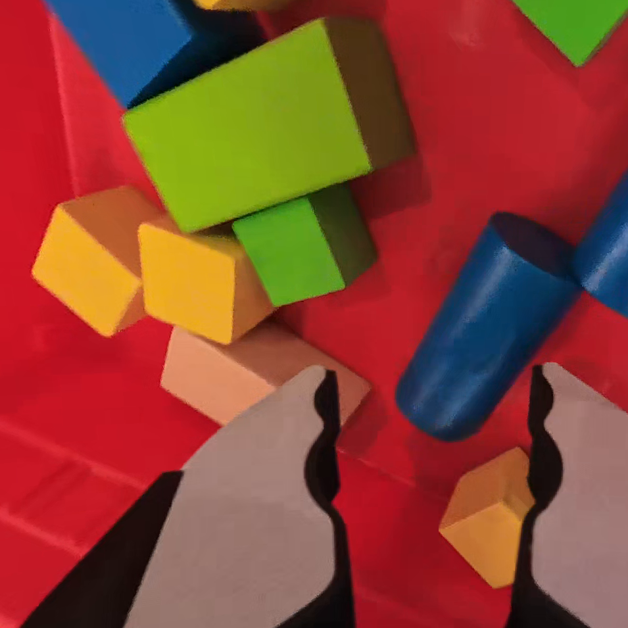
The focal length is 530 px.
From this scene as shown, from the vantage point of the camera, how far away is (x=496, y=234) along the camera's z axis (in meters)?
0.12

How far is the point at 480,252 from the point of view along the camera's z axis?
0.13 metres

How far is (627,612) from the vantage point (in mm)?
54

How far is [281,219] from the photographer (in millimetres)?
149

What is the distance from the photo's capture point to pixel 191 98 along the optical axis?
142 mm

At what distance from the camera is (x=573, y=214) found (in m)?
0.13

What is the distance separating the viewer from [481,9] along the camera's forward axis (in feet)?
0.42

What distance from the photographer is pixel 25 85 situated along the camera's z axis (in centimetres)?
18.9

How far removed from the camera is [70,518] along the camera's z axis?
18.4 cm
